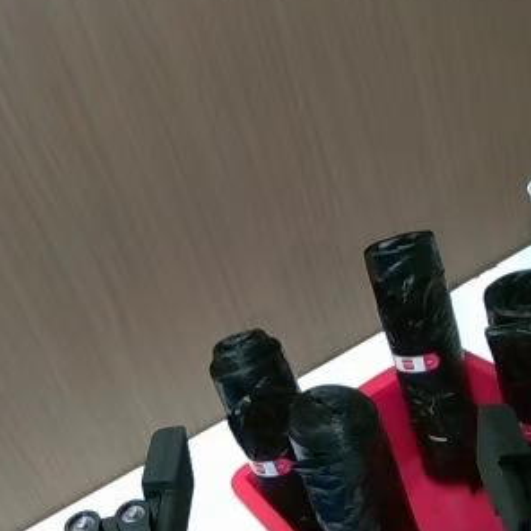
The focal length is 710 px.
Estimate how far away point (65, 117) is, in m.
0.510
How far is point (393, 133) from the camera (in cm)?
63.8
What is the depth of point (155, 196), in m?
0.549
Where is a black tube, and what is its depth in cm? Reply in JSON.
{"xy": [406, 271], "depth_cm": 42.2}
